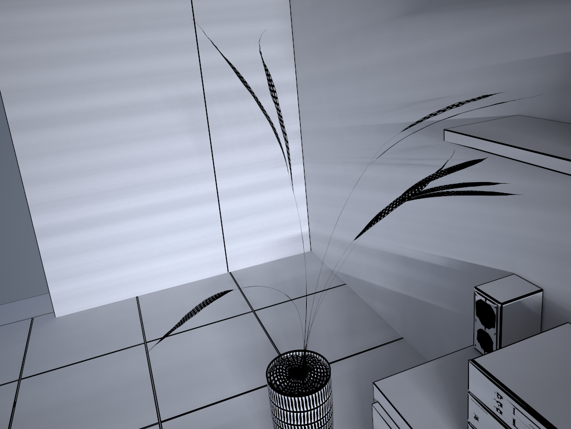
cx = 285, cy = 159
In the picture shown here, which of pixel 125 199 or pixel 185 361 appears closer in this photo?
pixel 185 361

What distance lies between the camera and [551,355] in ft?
3.89

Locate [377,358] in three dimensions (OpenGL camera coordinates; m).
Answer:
(0.43, -0.94, -2.32)

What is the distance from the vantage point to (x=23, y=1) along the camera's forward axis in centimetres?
252

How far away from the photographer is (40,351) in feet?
8.59

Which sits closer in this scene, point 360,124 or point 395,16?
point 395,16

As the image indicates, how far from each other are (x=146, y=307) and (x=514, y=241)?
7.09 ft

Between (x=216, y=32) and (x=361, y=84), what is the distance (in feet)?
3.32

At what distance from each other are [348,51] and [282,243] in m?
1.49

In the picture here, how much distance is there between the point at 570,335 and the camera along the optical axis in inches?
49.2

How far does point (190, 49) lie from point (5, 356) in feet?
6.37

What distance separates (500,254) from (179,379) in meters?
1.55

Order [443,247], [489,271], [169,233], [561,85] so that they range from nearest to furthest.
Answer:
[561,85] < [489,271] < [443,247] < [169,233]

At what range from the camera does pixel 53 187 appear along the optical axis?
2770 millimetres

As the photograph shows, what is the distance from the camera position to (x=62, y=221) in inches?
111

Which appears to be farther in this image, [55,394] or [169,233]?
[169,233]

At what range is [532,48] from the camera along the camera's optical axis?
4.67ft

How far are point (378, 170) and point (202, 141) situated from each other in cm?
117

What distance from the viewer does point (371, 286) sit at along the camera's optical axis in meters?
2.68

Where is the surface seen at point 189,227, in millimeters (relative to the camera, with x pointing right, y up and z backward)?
(-605, -425, -3110)

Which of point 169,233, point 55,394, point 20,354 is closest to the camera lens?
point 55,394

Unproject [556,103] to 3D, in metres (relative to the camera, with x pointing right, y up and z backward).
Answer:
(0.76, 0.16, -1.38)

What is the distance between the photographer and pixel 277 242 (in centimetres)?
336
